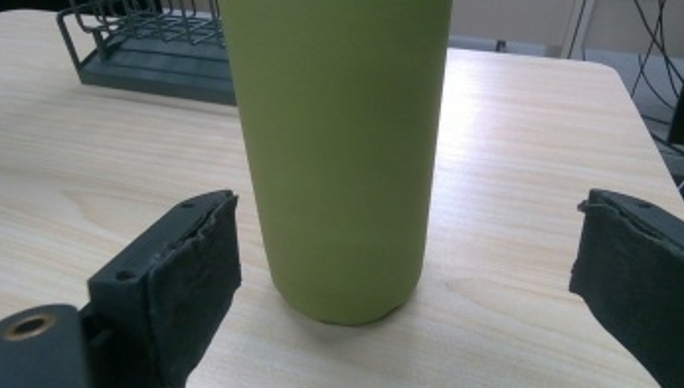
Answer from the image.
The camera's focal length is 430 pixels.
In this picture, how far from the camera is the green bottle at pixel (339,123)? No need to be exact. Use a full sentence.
Seen from the camera, the green bottle at pixel (339,123) lies at a depth of 13 cm.
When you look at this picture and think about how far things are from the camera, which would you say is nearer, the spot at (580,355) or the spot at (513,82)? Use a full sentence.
The spot at (580,355) and the spot at (513,82) differ in depth, and the closer of them is the spot at (580,355).
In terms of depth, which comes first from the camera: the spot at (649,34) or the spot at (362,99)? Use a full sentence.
Of the spot at (649,34) and the spot at (362,99), the shallower in depth is the spot at (362,99).
